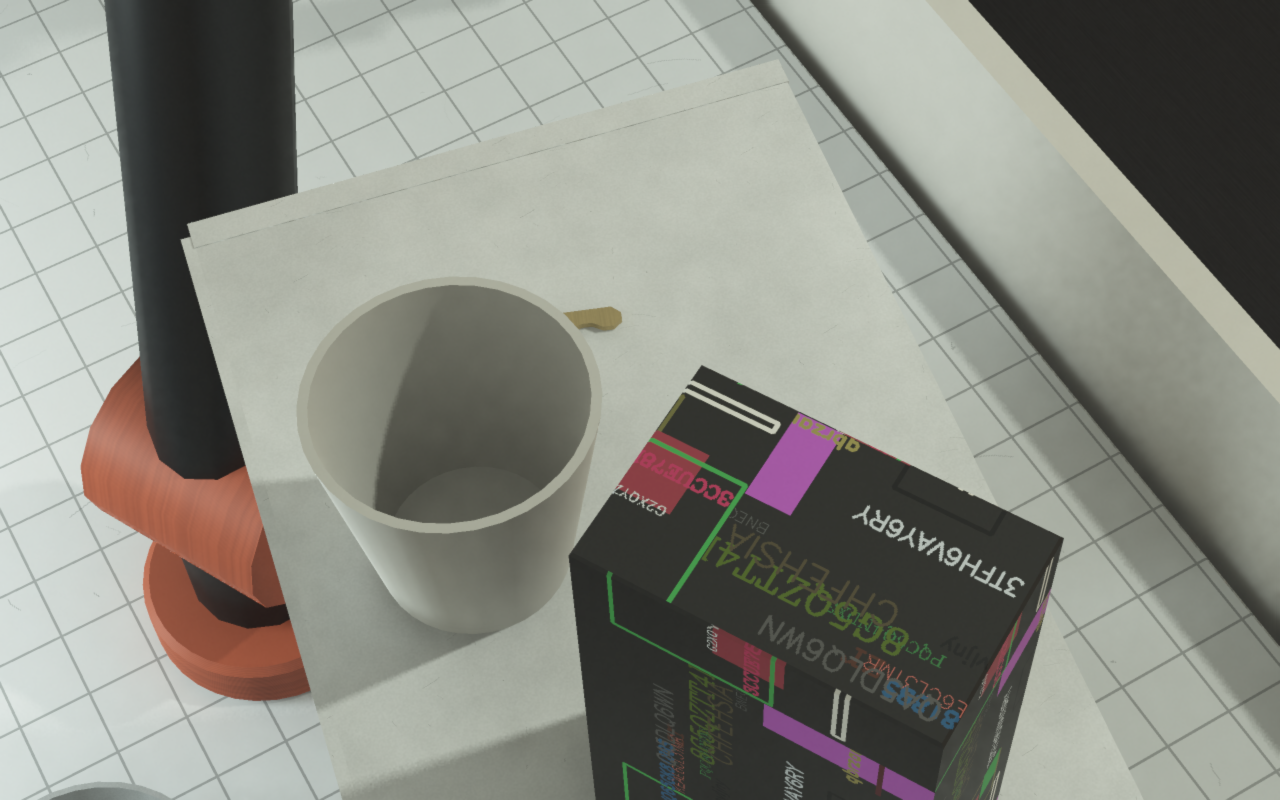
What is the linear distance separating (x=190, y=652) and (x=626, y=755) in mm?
641

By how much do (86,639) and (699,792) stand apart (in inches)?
28.40

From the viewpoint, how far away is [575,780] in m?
0.659

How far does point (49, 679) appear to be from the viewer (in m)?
1.218

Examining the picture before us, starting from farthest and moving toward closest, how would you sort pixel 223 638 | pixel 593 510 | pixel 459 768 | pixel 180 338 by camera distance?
pixel 223 638
pixel 180 338
pixel 593 510
pixel 459 768

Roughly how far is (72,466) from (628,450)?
25.70 inches

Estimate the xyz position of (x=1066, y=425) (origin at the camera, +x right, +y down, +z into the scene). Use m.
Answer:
(0.238, 0.014, 1.287)

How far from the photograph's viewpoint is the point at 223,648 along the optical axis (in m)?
1.186

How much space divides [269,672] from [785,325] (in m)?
0.524

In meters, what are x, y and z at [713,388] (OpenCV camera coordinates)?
(0.017, -0.003, 0.535)

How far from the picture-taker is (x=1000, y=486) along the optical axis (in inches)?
49.86

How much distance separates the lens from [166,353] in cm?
102.8

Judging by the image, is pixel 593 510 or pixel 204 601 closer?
pixel 593 510

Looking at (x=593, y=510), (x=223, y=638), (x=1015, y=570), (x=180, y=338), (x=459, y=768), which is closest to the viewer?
(x=1015, y=570)

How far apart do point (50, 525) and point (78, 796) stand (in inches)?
7.24

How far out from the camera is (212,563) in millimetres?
1097

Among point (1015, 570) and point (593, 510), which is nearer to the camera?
point (1015, 570)

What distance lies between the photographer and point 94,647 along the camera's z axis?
1228mm

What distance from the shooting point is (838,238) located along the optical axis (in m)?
0.762

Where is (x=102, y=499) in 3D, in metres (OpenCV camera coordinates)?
(-0.261, 0.048, 1.119)

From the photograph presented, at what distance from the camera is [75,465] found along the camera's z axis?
50.82 inches

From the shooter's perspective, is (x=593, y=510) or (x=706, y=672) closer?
(x=706, y=672)

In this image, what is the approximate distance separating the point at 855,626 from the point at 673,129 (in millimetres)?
324
